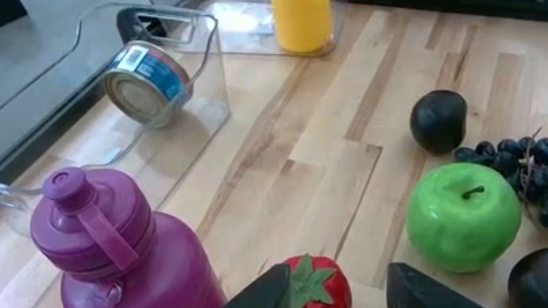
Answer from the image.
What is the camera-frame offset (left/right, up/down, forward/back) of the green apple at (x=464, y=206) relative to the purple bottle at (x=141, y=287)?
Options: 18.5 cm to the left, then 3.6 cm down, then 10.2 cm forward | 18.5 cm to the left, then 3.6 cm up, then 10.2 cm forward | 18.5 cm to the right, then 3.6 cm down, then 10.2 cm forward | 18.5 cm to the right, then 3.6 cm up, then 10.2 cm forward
18.5 cm to the right, then 3.6 cm up, then 10.2 cm forward
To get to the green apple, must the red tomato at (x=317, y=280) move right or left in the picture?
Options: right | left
right
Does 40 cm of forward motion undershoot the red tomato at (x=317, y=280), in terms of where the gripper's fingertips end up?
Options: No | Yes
No
